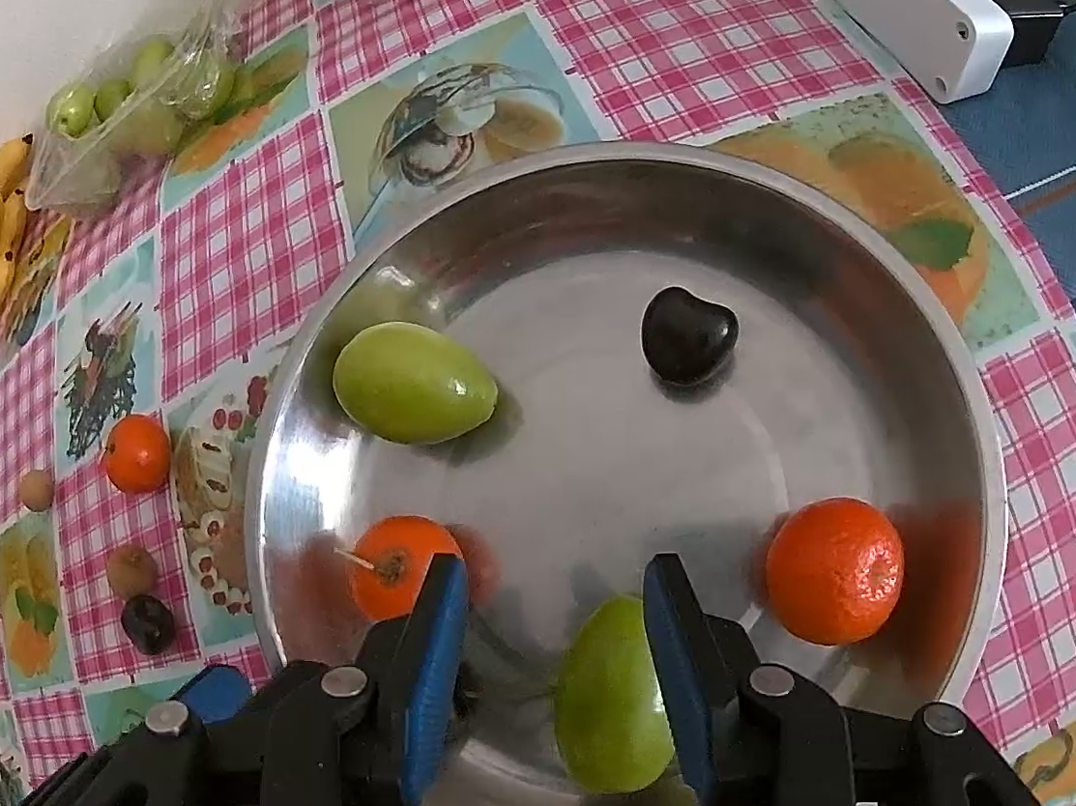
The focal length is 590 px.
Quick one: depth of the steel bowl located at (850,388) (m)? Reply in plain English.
From where the picture was taken, the steel bowl located at (850,388) is about 0.173 metres away.
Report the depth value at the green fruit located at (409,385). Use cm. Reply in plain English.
The green fruit located at (409,385) appears at a camera distance of 18.3 centimetres.
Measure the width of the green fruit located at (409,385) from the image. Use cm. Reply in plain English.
A grasp on the green fruit located at (409,385) requires a jaw opening of about 5.3 centimetres.
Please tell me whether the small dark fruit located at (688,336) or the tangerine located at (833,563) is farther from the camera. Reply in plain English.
Between the tangerine located at (833,563) and the small dark fruit located at (688,336), the one that lies farther from the camera is the small dark fruit.
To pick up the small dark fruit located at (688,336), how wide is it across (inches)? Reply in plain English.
A grasp on the small dark fruit located at (688,336) requires a jaw opening of about 1.1 inches.
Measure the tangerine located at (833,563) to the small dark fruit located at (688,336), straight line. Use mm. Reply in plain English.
The tangerine located at (833,563) and the small dark fruit located at (688,336) sit about 78 millimetres from each other.
